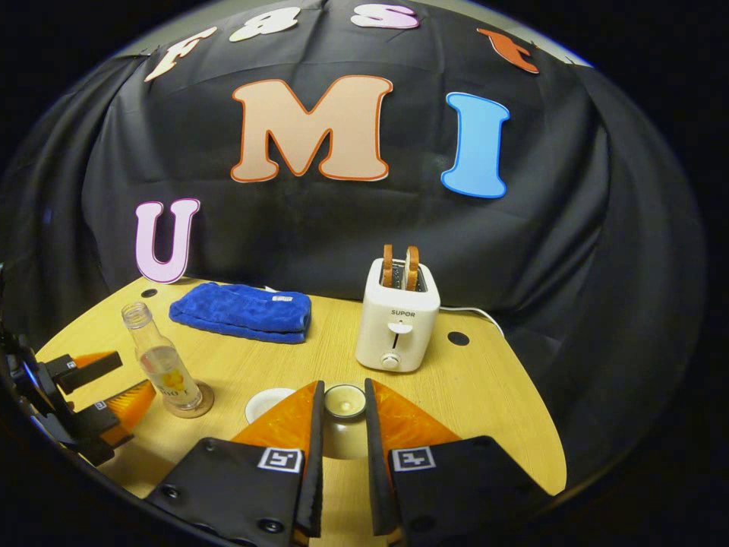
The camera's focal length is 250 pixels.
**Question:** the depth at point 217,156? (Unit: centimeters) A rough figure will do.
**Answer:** 53 cm.

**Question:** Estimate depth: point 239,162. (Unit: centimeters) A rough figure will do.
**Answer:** 54 cm.

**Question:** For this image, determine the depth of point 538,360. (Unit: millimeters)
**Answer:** 618 mm.

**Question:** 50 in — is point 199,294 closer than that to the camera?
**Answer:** Yes.

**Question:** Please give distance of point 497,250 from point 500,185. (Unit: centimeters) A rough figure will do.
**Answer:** 18 cm.

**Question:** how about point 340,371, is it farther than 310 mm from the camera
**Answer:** Yes.

